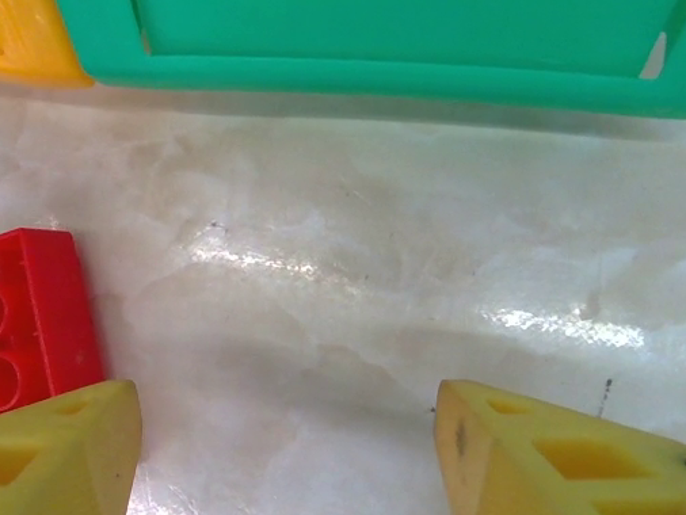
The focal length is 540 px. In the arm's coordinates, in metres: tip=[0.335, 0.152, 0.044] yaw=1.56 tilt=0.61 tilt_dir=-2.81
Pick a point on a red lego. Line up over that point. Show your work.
Red lego: pixel (3, 301)
Going straight down, the gripper lands at: (320, 372)
Gap right in the image ≈ -0.071 m
Gap up in the image ≈ 0.016 m
Image right, in the arm's axes = (cos(yaw), sin(yaw)) = (cos(1.56), sin(1.56)) = (0.011, 1.000)
Image up, in the arm's axes = (-sin(yaw), cos(yaw)) = (-1.000, 0.011)
Move = gap right * image right + gap up * image up = -0.071 * (0.011, 1.000) + 0.016 * (-1.000, 0.011) = (-0.017, -0.071) m
New position = tip + move = (0.335, 0.152) + (-0.017, -0.071) = (0.318, 0.081) m
Length of the move = sqrt((-0.017)^2 + (-0.071)^2) = 0.073 m
Lined up before moving (within 0.02 m)? 0.073 >= 0.02, so no
